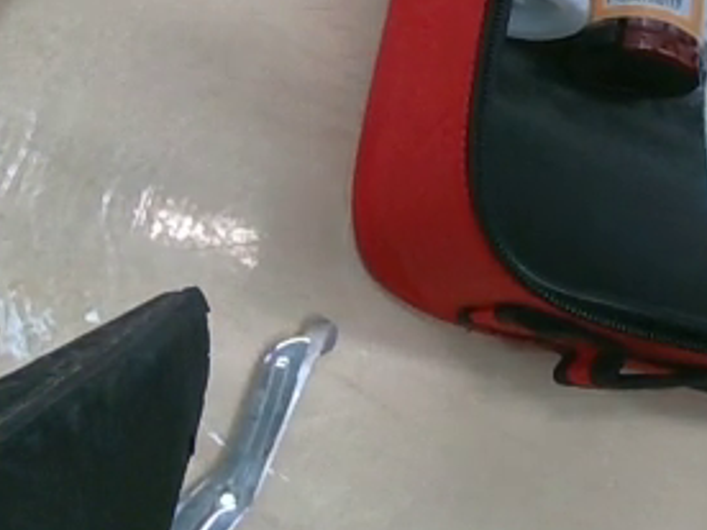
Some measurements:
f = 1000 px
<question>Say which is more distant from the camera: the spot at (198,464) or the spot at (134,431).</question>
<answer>The spot at (198,464)</answer>
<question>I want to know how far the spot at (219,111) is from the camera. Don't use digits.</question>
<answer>Thirty centimetres</answer>
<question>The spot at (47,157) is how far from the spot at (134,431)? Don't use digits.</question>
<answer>Eighteen centimetres</answer>
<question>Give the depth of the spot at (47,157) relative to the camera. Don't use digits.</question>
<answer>Twenty-nine centimetres</answer>
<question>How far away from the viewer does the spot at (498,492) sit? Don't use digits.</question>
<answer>Thirty-three centimetres</answer>
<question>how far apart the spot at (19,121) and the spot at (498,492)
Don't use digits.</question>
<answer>Eighteen centimetres</answer>
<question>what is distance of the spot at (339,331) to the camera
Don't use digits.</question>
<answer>Thirty-one centimetres</answer>
